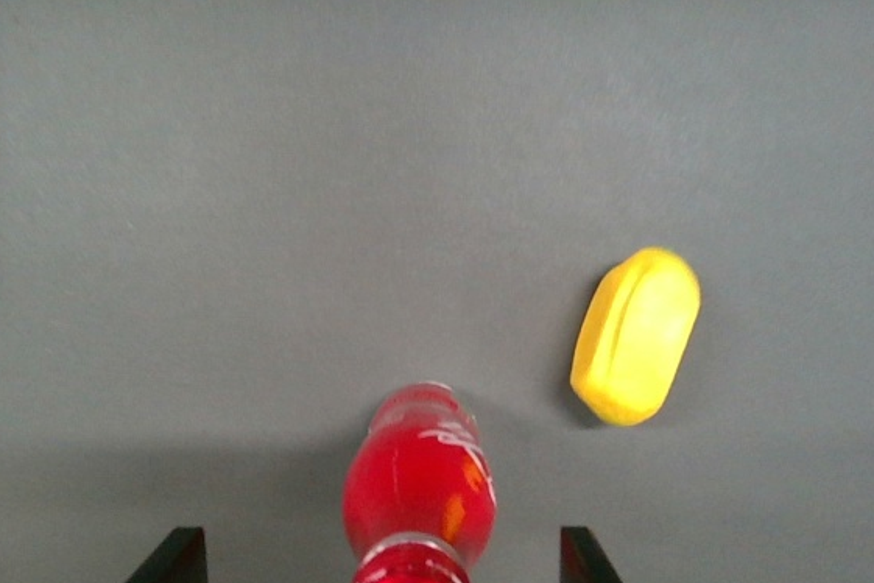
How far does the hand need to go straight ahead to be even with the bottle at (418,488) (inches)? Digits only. 0.8
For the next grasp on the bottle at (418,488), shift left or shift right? right
